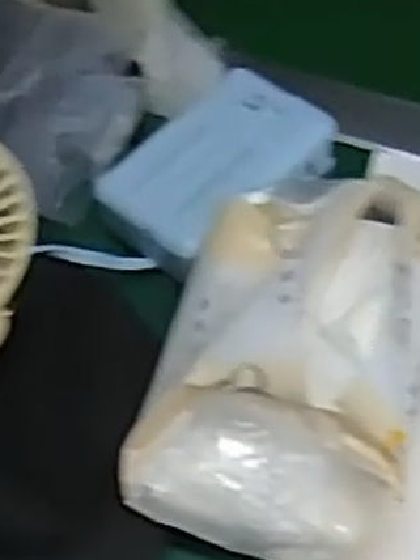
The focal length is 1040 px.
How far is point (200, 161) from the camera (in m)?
0.507
